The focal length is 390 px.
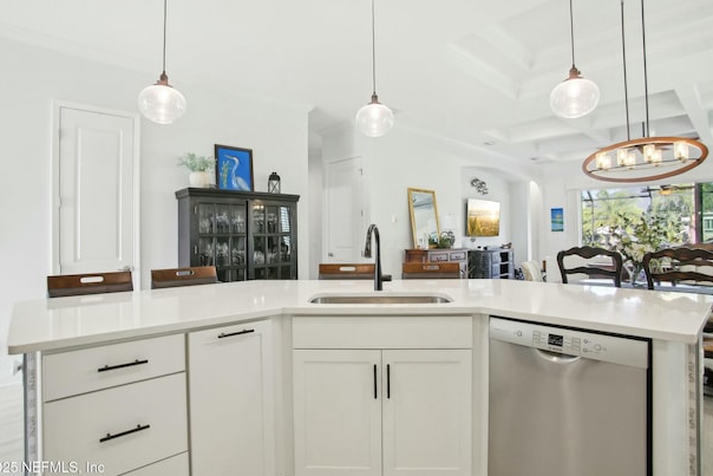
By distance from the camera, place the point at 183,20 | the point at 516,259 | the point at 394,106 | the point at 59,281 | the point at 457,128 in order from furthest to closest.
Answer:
the point at 516,259, the point at 457,128, the point at 394,106, the point at 183,20, the point at 59,281

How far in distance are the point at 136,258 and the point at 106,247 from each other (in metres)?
0.24

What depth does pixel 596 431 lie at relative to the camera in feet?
4.42

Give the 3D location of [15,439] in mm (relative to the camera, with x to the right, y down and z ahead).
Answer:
(-1932, 1144, 2203)

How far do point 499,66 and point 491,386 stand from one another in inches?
143

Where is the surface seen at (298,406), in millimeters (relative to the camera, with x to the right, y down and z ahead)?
(-248, 716, 1662)

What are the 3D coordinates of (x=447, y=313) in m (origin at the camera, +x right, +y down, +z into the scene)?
(0.37, 0.31, 1.62)

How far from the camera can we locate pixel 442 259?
582cm

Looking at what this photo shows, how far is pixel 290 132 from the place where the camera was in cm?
471

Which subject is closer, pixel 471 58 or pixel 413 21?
pixel 413 21

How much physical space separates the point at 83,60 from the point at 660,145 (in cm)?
488

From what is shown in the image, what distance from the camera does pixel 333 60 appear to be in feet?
11.8

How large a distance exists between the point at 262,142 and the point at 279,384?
336 cm

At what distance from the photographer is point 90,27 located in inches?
117

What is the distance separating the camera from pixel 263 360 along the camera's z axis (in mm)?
1621

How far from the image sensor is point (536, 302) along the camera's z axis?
1706mm

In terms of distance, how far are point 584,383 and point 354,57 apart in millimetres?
3125

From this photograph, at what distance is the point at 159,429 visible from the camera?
1.35 meters

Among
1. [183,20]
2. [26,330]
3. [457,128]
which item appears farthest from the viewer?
[457,128]

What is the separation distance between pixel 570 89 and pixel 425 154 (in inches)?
160

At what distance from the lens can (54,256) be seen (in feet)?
10.2

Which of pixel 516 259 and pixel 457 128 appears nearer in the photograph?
pixel 457 128

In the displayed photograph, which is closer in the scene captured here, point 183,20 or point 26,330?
point 26,330
